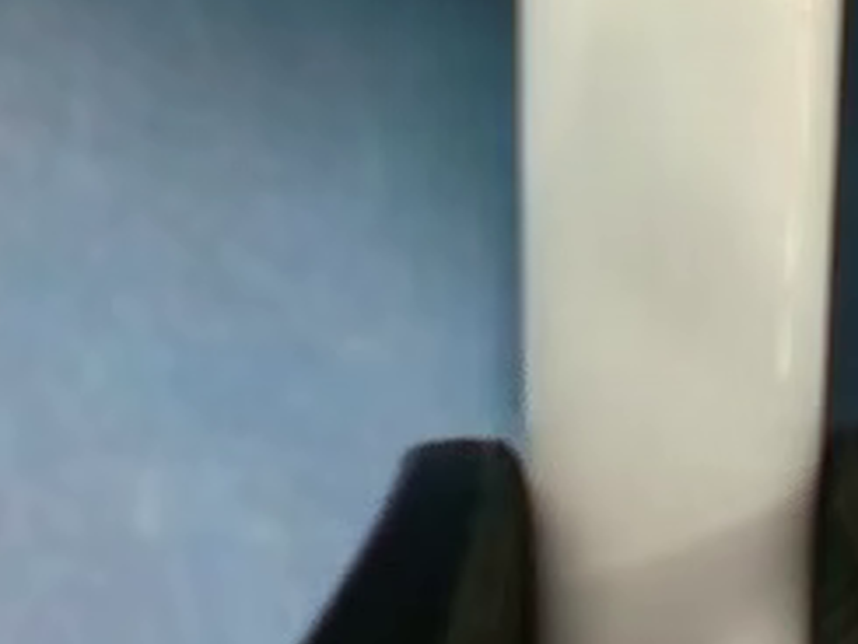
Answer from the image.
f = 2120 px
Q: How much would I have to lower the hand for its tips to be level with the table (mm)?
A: 16 mm
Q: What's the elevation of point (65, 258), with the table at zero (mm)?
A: 0 mm
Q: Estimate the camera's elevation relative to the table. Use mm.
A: 122 mm
